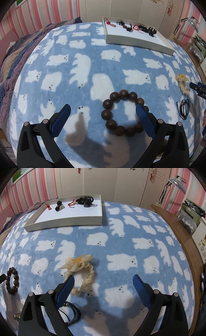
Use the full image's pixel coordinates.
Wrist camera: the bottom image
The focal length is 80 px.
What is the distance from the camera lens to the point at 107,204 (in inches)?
13.14

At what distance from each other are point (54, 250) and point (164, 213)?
0.71m

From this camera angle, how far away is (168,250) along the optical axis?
0.693 feet

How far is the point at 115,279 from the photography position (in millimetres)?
158

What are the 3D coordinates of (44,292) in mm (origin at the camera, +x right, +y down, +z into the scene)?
(-131, 88, 123)

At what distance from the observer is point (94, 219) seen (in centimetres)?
22.3

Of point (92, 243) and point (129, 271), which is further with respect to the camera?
point (92, 243)

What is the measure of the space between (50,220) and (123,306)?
12.04 inches

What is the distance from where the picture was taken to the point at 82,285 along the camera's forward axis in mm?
131

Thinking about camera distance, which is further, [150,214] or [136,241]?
[150,214]

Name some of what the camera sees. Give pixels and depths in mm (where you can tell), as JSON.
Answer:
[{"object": "cream flower scrunchie", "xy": [80, 271]}, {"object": "black braided cord bracelet", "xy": [74, 312]}, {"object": "fan lamp", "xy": [177, 183]}, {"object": "white tray", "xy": [64, 222], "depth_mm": 217}]

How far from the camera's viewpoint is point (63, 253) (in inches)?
7.11

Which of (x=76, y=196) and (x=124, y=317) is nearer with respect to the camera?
(x=124, y=317)

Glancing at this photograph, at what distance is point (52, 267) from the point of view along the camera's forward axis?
15.8 cm

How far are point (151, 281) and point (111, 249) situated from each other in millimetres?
127

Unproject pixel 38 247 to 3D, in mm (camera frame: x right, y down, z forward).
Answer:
(-196, -16, 183)

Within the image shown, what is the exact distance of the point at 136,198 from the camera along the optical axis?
847mm

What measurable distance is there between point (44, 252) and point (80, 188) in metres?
1.01
